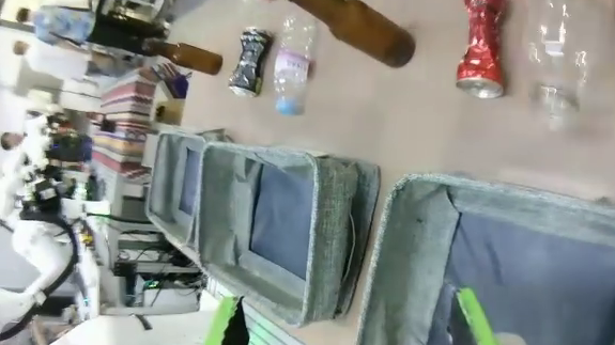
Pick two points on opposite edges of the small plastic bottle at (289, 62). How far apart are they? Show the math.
Real size ≈ 5.6 cm
Edges: (276, 60), (310, 66)
Size in pixels = √((310 − 276)² + (66 − 60)²) = 35 px
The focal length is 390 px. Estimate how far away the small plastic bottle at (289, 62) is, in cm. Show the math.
Depth = focal length × real size ÷ size in pixels = 390 × 5.6 ÷ 35 = 62.4 cm
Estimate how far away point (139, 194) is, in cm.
229.8
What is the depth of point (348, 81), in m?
0.561
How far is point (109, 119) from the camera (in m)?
2.275
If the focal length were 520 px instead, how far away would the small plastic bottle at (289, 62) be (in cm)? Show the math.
Depth = focal length × real size ÷ size in pixels = 520 × 5.6 ÷ 35 = 83.2 cm
